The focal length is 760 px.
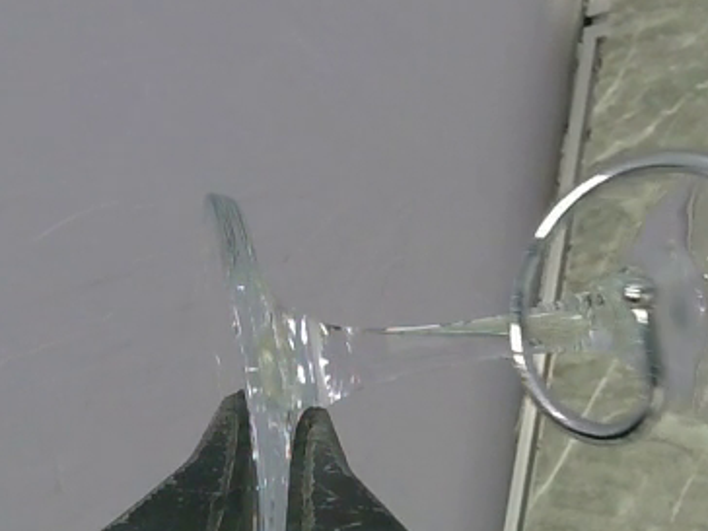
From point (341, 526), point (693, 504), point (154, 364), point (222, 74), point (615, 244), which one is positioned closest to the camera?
point (341, 526)

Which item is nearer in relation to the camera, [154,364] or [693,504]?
[154,364]

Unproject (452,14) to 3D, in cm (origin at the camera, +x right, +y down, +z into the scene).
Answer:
(6.4, -16.4, 51.8)

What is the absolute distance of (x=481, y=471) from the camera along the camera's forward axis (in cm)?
53.3

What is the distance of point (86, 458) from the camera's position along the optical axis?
341mm

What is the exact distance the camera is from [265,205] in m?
0.411

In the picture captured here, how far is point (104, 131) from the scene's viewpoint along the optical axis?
349 millimetres

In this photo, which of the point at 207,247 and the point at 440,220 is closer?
the point at 207,247

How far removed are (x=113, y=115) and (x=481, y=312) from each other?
0.948ft

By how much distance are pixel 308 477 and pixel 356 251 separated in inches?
14.08

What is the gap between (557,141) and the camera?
598mm

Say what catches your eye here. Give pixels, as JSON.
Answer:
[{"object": "clear wine glass", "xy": [417, 329]}]

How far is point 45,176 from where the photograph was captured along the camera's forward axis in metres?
0.330

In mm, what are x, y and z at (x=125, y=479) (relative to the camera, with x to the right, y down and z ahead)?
(-110, 103, 353)

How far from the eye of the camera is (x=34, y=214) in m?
0.326

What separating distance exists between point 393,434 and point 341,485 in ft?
1.269

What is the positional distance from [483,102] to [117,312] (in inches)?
11.98

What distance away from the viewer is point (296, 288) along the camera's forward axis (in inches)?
16.73
